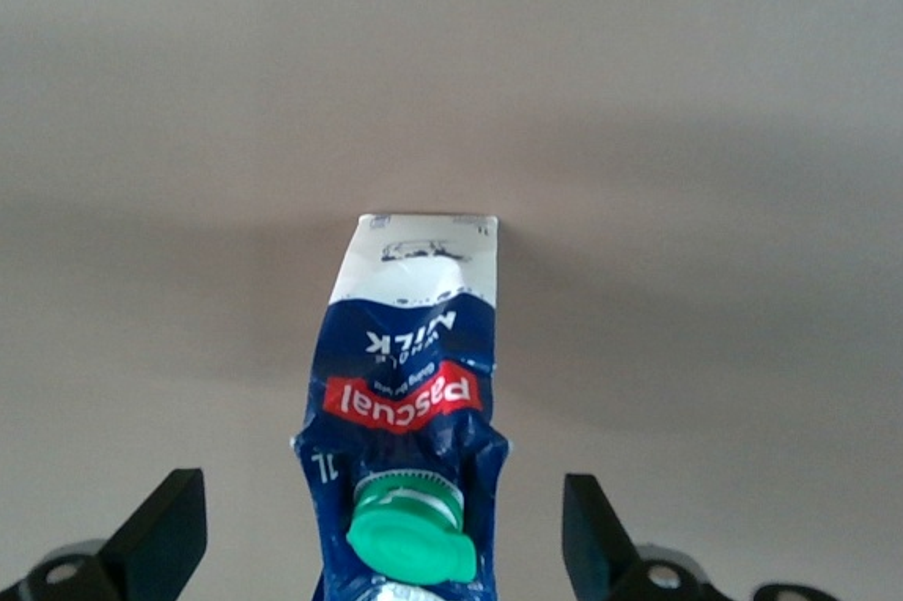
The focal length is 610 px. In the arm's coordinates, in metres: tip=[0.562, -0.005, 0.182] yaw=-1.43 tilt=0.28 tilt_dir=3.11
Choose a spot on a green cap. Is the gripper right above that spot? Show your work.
Green cap: pixel (406, 524)
Going straight down, the gripper lands at: (389, 488)
Offset right in the picture: about 0.006 m
Offset up in the picture: about -0.001 m
Picture right, in the arm's axes = (cos(yaw), sin(yaw)) = (cos(-1.43), sin(-1.43)) = (0.140, -0.990)
Picture up, in the arm's axes = (-sin(yaw), cos(yaw)) = (0.990, 0.140)
Move = offset right * picture right + offset up * picture up = 0.006 * (0.140, -0.990) + (-0.001) * (0.990, 0.140) = (0.000, -0.006) m
New position = tip + move = (0.562, -0.005) + (0.000, -0.006) = (0.562, -0.011) m
Length of the move = sqrt(0.000^2 + (-0.006)^2) = 0.006 m
Lined up (within 0.02 m)? 0.006 < 0.02, so yes
